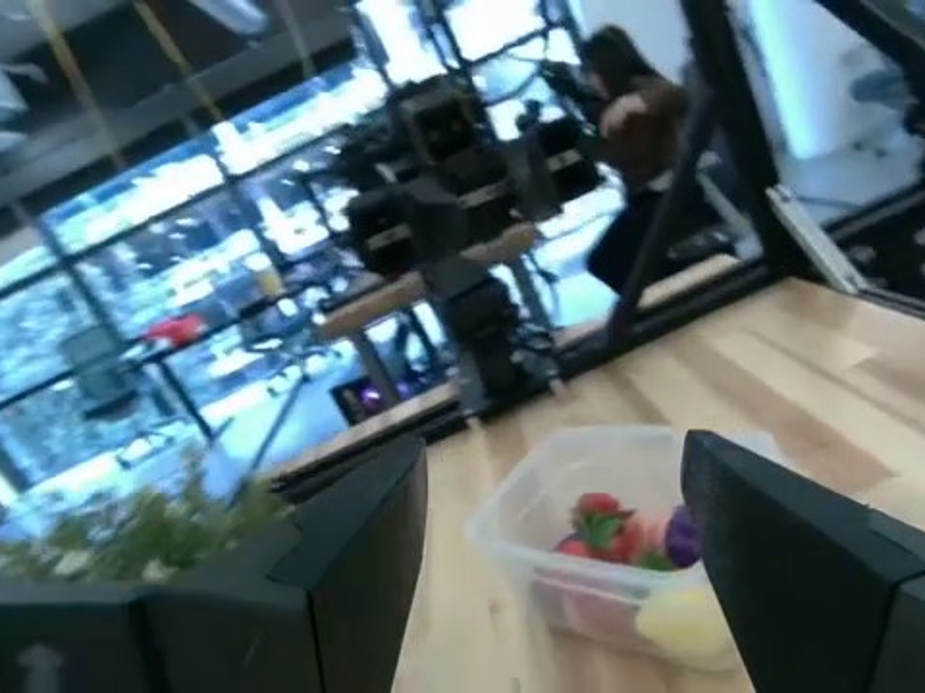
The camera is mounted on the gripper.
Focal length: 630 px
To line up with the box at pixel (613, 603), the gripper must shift right.
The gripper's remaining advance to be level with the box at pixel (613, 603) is 17.0 centimeters.
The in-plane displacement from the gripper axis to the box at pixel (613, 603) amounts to 5.3 centimeters right and 18.3 centimeters down.
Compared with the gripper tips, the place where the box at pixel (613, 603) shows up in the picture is lower.
